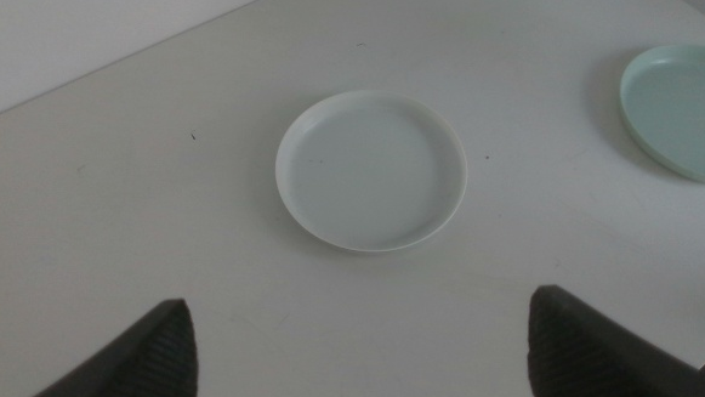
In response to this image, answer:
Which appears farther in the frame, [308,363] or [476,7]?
[476,7]

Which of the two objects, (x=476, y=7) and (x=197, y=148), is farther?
(x=476, y=7)

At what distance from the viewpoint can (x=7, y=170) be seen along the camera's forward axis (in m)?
0.563

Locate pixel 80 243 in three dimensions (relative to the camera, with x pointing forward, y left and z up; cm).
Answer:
(51.9, 25.5, -4.2)

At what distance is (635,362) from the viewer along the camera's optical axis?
0.273 ft

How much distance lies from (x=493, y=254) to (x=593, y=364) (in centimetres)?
43.0

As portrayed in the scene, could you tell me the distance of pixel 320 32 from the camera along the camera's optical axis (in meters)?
0.671

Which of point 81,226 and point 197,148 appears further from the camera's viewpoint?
point 197,148

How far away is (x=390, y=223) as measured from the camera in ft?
1.707

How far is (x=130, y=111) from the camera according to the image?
60.5 centimetres

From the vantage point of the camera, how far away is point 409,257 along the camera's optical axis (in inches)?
20.06

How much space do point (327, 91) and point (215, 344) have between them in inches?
11.89

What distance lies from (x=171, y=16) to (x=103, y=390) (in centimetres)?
62.3

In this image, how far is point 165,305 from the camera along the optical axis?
11.1 cm

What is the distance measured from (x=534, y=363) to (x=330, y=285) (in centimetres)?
38.7

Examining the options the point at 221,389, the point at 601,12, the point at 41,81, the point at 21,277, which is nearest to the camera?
the point at 221,389

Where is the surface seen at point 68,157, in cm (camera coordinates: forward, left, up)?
(57.1, 29.4, 4.3)

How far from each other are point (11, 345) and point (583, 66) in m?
0.644

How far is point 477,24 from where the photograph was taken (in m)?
0.676

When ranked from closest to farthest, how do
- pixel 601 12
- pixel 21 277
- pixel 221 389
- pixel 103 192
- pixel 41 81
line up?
pixel 221 389 < pixel 21 277 < pixel 103 192 < pixel 41 81 < pixel 601 12

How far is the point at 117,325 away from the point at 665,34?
68.3 centimetres

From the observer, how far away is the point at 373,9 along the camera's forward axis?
0.692 m

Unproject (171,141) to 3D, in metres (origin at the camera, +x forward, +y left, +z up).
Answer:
(0.582, 0.191, 0.060)
